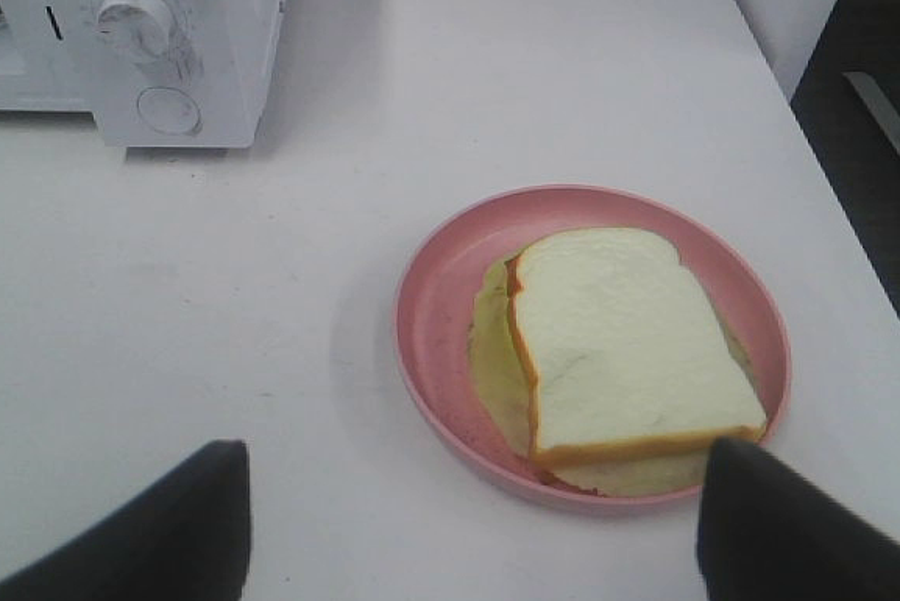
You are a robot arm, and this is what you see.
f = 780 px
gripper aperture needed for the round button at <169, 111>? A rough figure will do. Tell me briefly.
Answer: The round button at <169, 111> is roughly 4cm across.
